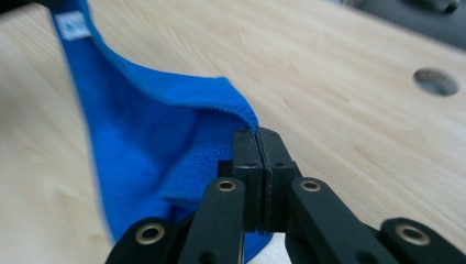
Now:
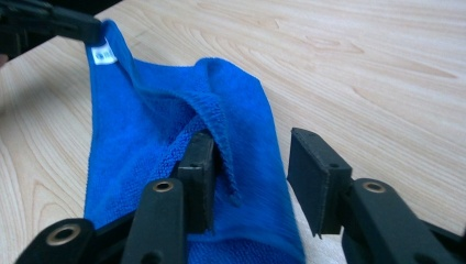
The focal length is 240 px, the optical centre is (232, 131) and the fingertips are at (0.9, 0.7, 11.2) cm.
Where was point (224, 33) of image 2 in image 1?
[196, 37]
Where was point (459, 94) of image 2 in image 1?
[348, 113]
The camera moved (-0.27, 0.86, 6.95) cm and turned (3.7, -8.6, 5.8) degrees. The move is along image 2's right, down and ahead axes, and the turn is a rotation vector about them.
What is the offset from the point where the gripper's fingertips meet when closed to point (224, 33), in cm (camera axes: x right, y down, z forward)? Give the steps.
In image 1: (196, 37)
Lens distortion: small
Without the rotation = (196, 37) rotated by (-3.7, 8.6, -5.8) degrees = (224, 58)
Disparity in y = 58 − 33 = 25 px
Pixels from centre = 58 − 131 = -73 px
Depth = (focal length × move down − pixels from centre × move ahead) ÷ disparity = (240 × 0.86 − (-73) × 6.95) ÷ 25 = (206.4 − (-507.35)) ÷ 25 = 713.75 ÷ 25 = 28.6 cm
Right of the camera = (x − centre x) × depth ÷ focal length = (224 − 232) × 28.6 ÷ 240 = -1.0 cm
Down from the camera = (y − centre y) × depth ÷ focal length = (33 − 131) × 28.6 ÷ 240 = -11.7 cm
Offset = (right, down, depth) − fingertips = (-1.0, -11.7, 28.6) − (0.9, 0.7, 11.2) = (-1.9, -12.4, 17.4) cm
Between the fingers? no
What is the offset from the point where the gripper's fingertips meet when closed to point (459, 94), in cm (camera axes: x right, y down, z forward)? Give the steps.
In image 1: (348, 113)
Lens distortion: small
Without the rotation = (348, 113) rotated by (-3.7, 8.6, -5.8) degrees = (394, 113)
Disparity in x = 394 − 459 = -65 px
Pixels from centre = 394 − 232 = 162 px
Depth = (focal length × move right − pixels from centre × move ahead) ÷ disparity = (240 × (-0.27) − 162 × 6.95) ÷ (-65) = (-64.8 − 1125.9) ÷ (-65) = -1190.7 ÷ (-65) = 18.3 cm
Right of the camera ≈ 17.5 cm
Down from the camera ≈ -2.9 cm
Offset = (right, down, depth) − fingertips = (17.5, -2.9, 18.3) − (0.9, 0.7, 11.2) = (16.6, -3.6, 7.1) cm
Between the fingers? no
